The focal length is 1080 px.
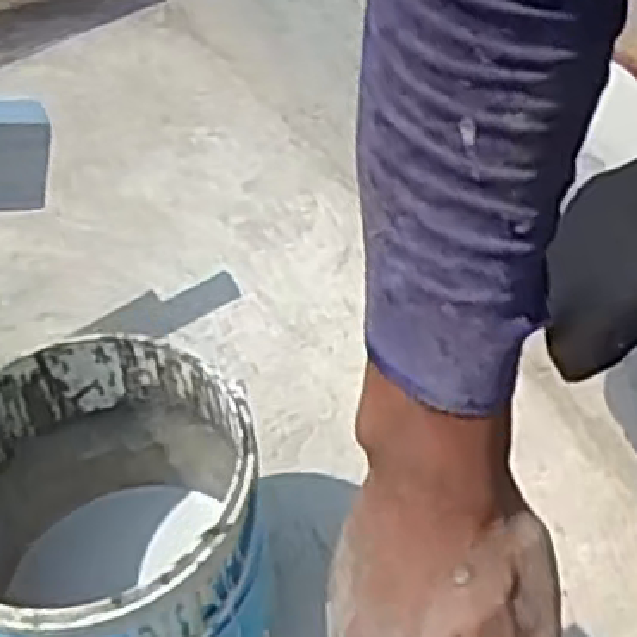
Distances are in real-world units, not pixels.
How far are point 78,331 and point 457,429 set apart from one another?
0.56 metres

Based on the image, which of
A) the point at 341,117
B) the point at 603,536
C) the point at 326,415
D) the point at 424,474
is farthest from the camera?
the point at 341,117

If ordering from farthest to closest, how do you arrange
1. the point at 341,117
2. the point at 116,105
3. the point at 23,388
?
1. the point at 116,105
2. the point at 341,117
3. the point at 23,388

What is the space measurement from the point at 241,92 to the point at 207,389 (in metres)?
0.53

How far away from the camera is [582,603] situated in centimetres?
71.4

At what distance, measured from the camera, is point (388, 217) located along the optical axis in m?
0.35

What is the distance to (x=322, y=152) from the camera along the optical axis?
3.288 ft

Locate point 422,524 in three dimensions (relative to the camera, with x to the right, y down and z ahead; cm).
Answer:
(3.8, 7.3, 39.3)

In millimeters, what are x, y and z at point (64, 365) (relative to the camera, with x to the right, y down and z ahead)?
(-151, 27, 654)

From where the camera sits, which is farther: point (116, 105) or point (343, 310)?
point (116, 105)

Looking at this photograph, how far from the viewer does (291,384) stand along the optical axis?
843 mm

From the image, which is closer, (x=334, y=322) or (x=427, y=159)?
(x=427, y=159)

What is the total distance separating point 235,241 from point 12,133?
0.831 feet

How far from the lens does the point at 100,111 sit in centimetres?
106.9

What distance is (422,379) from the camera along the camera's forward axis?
367mm

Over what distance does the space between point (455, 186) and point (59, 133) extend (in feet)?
2.56

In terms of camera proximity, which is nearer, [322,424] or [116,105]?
[322,424]

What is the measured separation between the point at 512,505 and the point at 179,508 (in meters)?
0.40

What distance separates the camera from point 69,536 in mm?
730

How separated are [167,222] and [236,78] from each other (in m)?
0.22

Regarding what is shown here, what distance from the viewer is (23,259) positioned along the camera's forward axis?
94.2 cm

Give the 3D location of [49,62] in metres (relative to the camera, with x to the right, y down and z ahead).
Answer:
(-0.287, -0.273, 1.140)

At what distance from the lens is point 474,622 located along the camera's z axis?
38.7 centimetres
